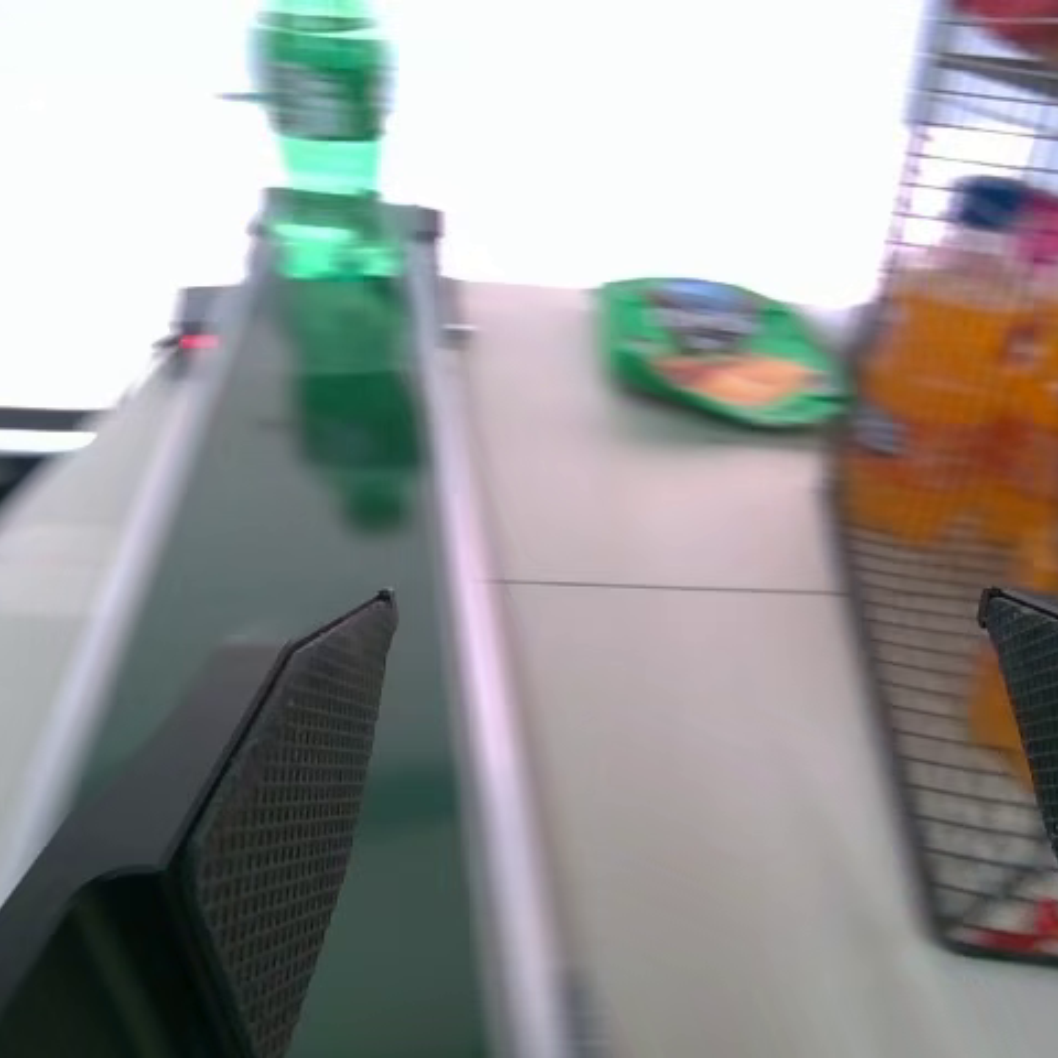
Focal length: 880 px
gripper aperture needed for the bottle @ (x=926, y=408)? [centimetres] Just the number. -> 4.9
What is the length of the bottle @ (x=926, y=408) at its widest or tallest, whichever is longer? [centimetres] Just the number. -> 15.9
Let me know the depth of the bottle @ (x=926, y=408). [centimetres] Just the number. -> 37.2
